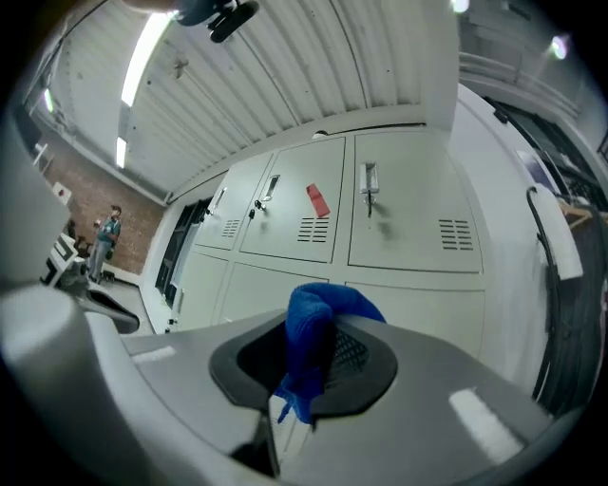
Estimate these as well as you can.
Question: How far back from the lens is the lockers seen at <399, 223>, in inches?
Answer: The scene depth at the lockers seen at <399, 223> is 9.5 inches.

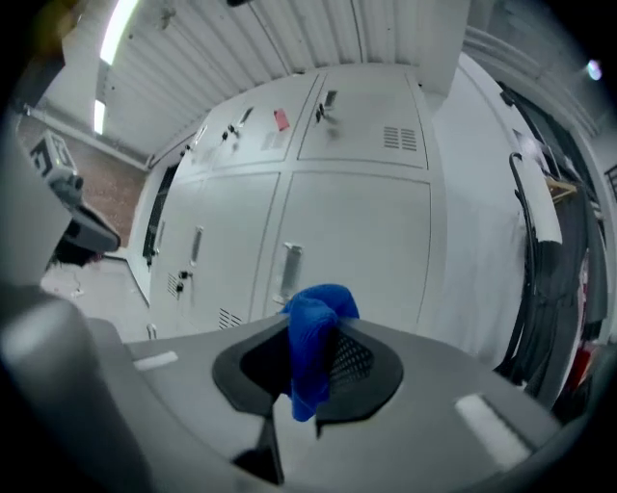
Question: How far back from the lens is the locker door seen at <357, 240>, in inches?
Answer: The scene depth at the locker door seen at <357, 240> is 8.7 inches.

